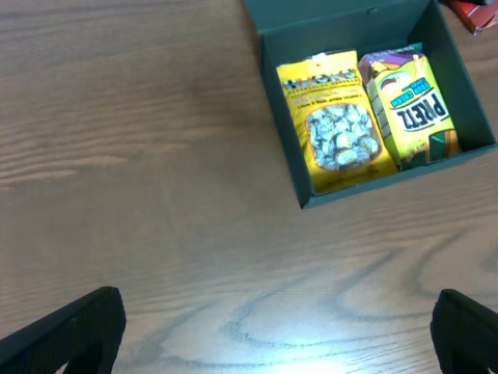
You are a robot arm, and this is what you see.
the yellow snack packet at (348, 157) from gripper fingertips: 11.7 inches
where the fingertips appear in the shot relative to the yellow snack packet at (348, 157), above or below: below
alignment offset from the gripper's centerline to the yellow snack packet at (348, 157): right: 3.2 inches, then down: 2.5 inches
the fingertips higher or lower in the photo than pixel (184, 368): higher
